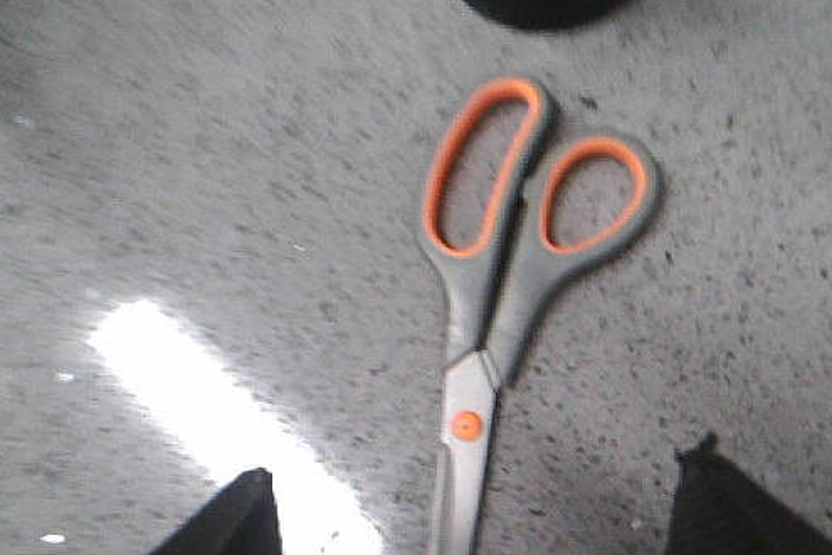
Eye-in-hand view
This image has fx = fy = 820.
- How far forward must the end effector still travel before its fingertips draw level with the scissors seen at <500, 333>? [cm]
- Estimated 14.4 cm.
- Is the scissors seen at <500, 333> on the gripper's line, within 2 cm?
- Nope
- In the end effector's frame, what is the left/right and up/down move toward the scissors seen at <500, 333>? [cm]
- Move 0.8 cm right and 3.3 cm down.
